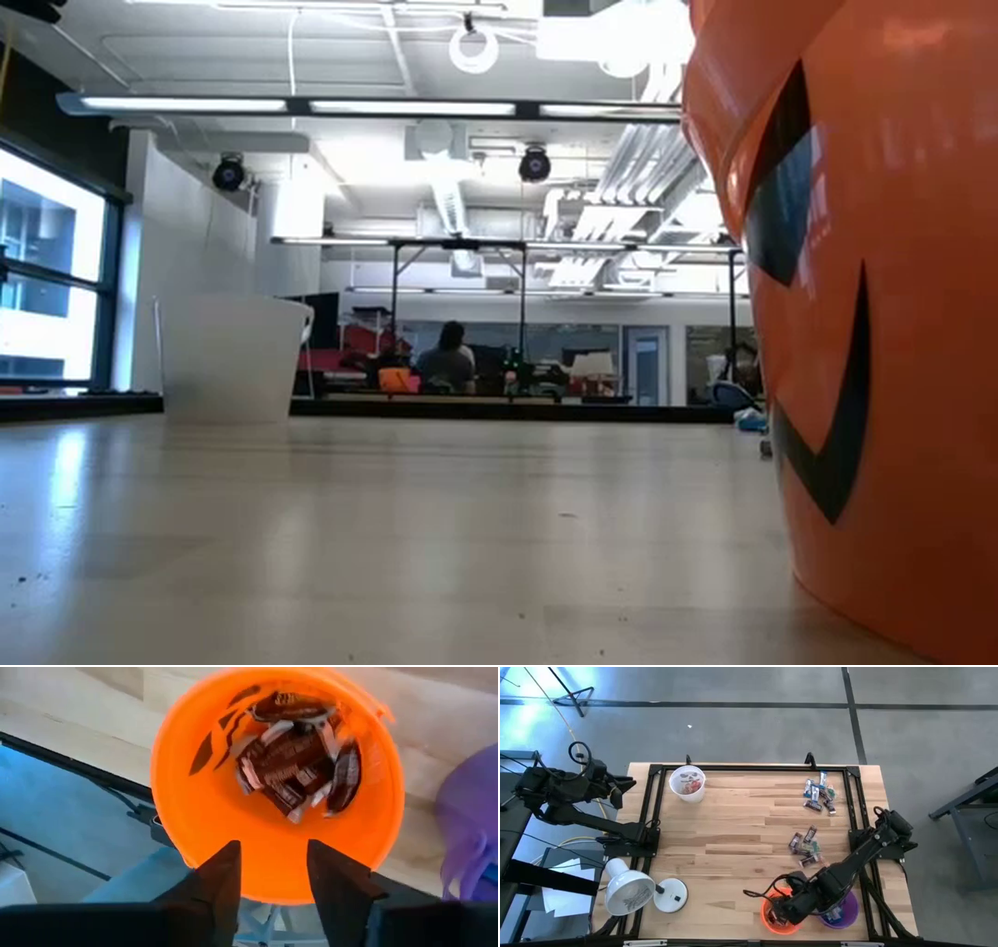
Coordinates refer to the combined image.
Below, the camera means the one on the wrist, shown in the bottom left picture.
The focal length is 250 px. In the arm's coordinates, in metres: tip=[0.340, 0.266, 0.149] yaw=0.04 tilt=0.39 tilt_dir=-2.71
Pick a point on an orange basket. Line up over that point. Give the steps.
Orange basket: pixel (277, 791)
Going straight down, the gripper lands at: (320, 763)
Gap right in the picture: about -0.033 m
Gap up in the picture: about -0.028 m
Picture right, in the arm's axes = (cos(yaw), sin(yaw)) = (cos(0.04), sin(0.04)) = (0.999, 0.040)
Picture up, in the arm's axes = (-sin(yaw), cos(yaw)) = (-0.040, 0.999)
Move = gap right * picture right + gap up * picture up = -0.033 * (0.999, 0.040) + (-0.028) * (-0.040, 0.999) = (-0.032, -0.029) m
New position = tip + move = (0.340, 0.266) + (-0.032, -0.029) = (0.308, 0.237) m
Length of the move = sqrt((-0.032)^2 + (-0.029)^2) = 0.043 m
Lined up before moving (within 0.02 m)? 0.043 >= 0.02, so no
